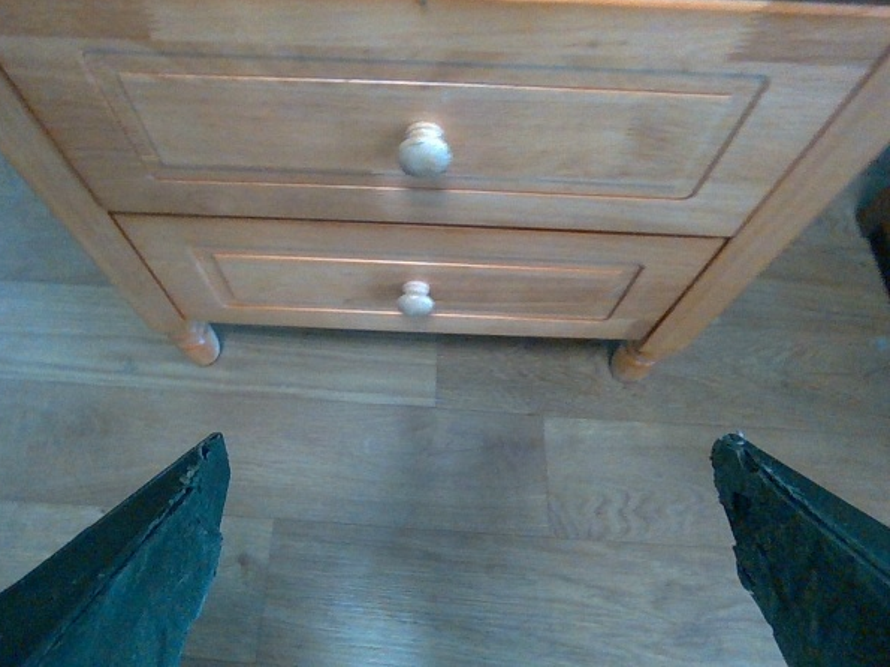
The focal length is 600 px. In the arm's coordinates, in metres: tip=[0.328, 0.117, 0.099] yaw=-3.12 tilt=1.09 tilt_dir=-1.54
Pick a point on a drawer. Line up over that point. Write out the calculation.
Drawer: at (278, 129)
Where the gripper would land: (427, 642)
Gap right in the image ≈ -0.075 m
Gap up in the image ≈ 0.195 m
Image right, in the arm's axes = (cos(yaw), sin(yaw)) = (cos(-3.12), sin(-3.12)) = (-1.000, -0.022)
Image up, in the arm's axes = (-sin(yaw), cos(yaw)) = (0.022, -1.000)
Move = gap right * image right + gap up * image up = -0.075 * (-1.000, -0.022) + 0.195 * (0.022, -1.000) = (0.079, -0.193) m
Target = tip + move = (0.328, 0.117) + (0.079, -0.193) = (0.407, -0.076) m
Length of the move = sqrt(0.079^2 + (-0.193)^2) = 0.209 m
Already lined up (within 0.02 m)? 0.209 >= 0.02, so no
